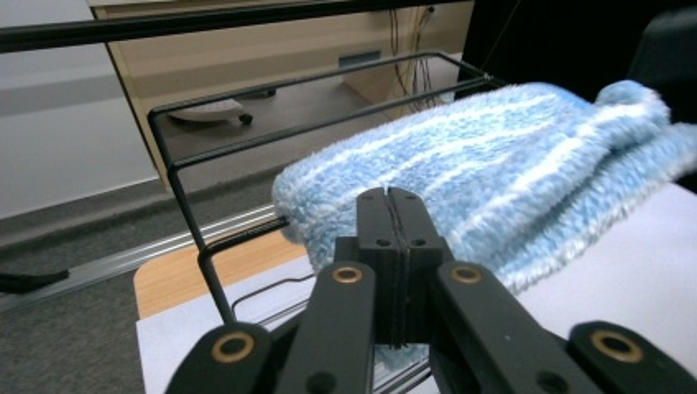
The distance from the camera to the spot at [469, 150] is fourteen centimetres.
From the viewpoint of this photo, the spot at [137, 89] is one hundred sixteen centimetres away.
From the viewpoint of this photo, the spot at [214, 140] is one hundred sixty-six centimetres away.
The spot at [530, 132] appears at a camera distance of fifteen centimetres.
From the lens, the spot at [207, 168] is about one hundred fifty-one centimetres away.
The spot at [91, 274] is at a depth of one hundred nine centimetres.
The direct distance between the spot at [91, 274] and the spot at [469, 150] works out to one hundred twenty-nine centimetres.
